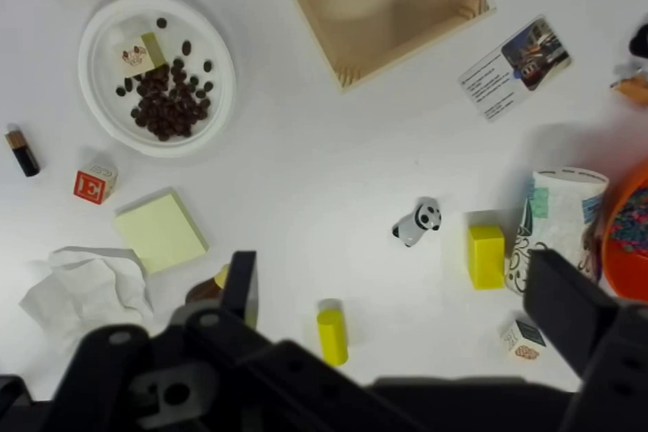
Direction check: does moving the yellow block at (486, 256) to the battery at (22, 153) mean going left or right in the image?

left

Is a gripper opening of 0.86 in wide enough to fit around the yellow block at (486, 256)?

no

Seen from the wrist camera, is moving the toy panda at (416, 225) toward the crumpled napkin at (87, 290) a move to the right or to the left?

left

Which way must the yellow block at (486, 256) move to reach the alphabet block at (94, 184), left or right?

left

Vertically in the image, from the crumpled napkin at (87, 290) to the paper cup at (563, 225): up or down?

up

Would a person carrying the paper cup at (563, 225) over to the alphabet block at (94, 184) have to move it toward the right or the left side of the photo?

left

